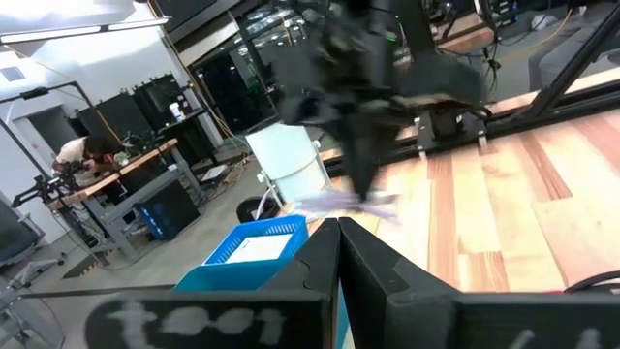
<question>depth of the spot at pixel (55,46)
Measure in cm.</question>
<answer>382.8</answer>
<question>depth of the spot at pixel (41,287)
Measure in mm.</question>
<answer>3475</answer>
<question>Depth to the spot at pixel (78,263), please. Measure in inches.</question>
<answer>145.1</answer>
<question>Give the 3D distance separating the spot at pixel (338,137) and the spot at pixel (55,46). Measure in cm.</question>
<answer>503.0</answer>
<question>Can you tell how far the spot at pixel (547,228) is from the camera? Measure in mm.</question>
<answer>342</answer>
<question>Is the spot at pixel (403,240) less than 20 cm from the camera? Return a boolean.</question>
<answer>false</answer>
